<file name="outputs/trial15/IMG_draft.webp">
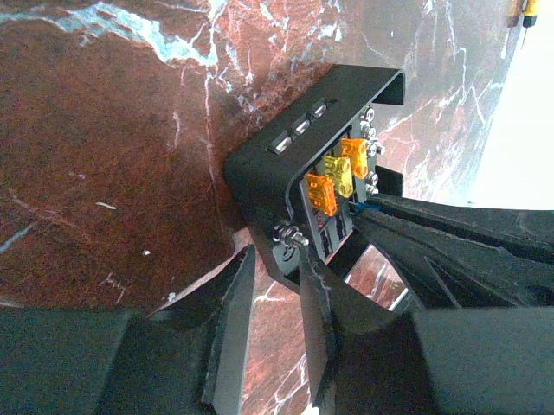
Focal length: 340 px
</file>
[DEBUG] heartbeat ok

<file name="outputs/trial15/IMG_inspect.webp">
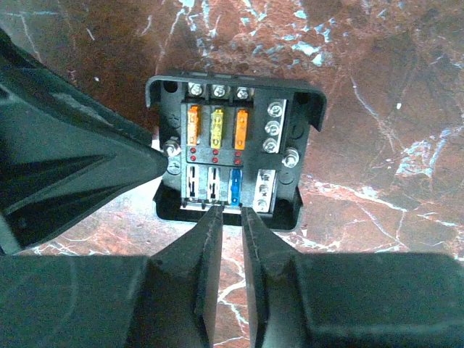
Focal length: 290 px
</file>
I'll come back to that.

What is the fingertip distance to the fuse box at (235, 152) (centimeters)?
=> about 3.3 cm
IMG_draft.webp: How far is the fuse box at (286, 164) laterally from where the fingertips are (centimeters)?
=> 0.9 cm to the right
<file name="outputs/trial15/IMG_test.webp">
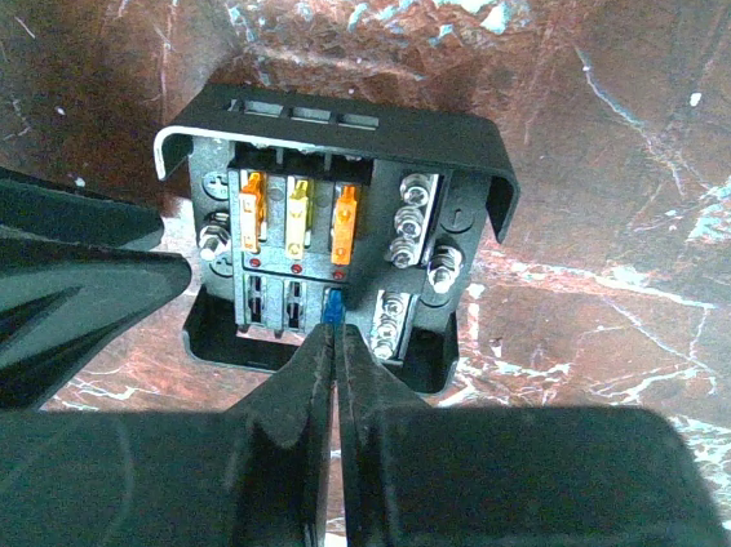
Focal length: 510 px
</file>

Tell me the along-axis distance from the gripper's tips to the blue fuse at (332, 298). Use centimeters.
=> about 0.9 cm
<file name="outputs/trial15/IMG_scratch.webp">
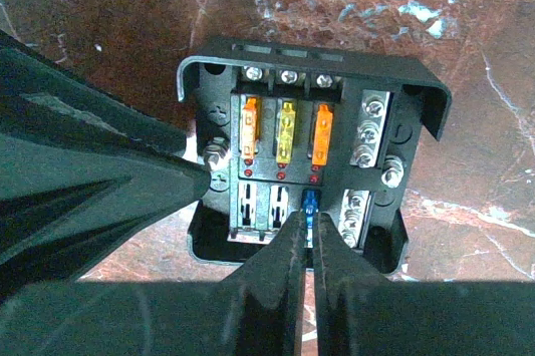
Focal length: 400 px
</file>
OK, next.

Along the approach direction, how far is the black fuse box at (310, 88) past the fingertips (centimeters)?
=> about 2.9 cm
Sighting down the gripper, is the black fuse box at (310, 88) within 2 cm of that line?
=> nope
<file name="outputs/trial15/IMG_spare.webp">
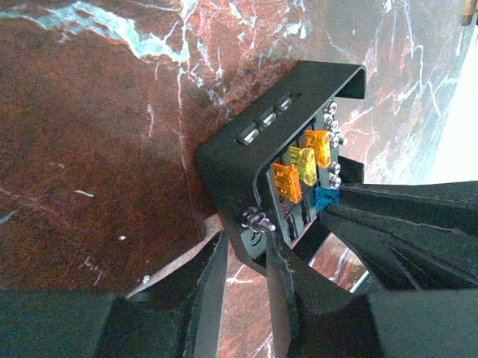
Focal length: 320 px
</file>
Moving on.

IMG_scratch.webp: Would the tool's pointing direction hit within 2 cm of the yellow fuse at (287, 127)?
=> nope
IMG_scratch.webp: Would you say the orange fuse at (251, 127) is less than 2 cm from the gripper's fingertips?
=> nope
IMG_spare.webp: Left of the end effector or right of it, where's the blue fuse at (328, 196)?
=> right
